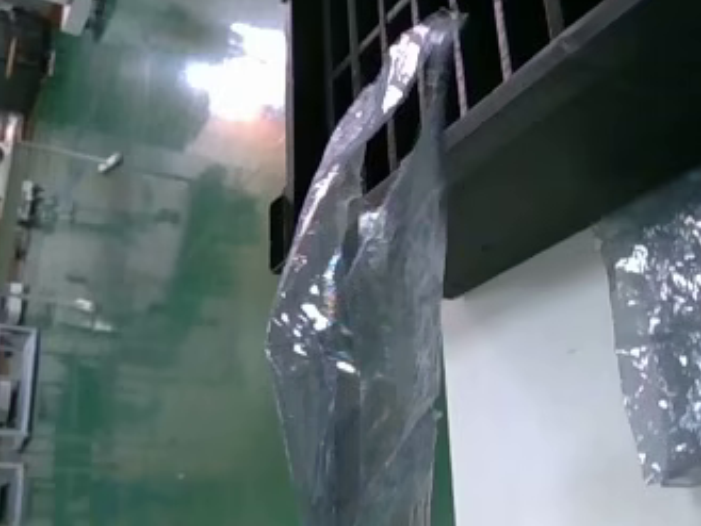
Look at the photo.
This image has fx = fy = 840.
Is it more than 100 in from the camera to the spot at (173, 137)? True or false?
True.
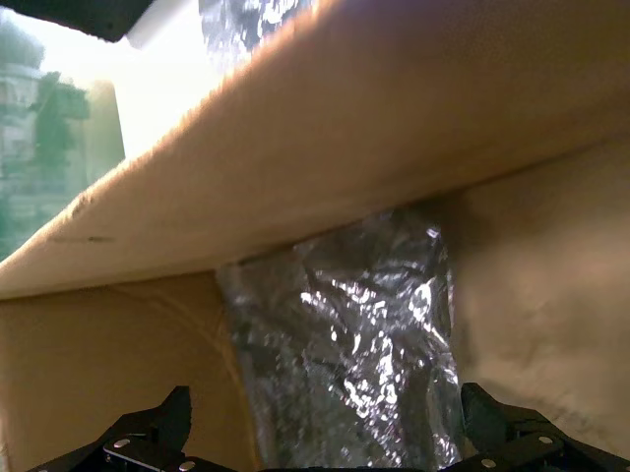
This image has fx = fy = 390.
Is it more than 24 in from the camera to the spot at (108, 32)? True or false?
False.
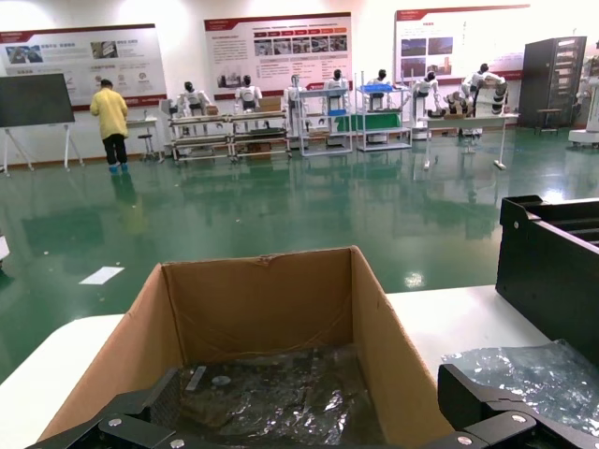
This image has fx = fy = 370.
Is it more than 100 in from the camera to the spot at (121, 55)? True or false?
True.
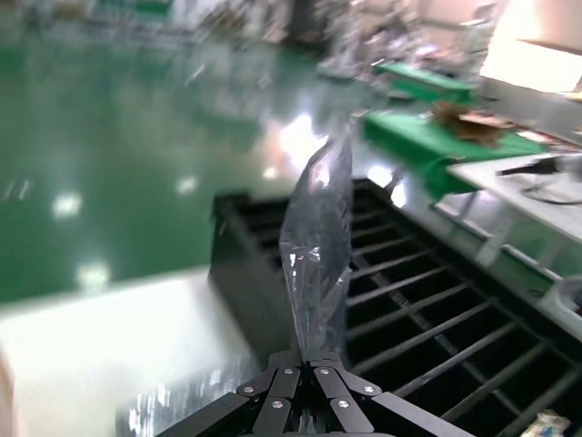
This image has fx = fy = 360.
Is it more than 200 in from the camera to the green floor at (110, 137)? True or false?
False.
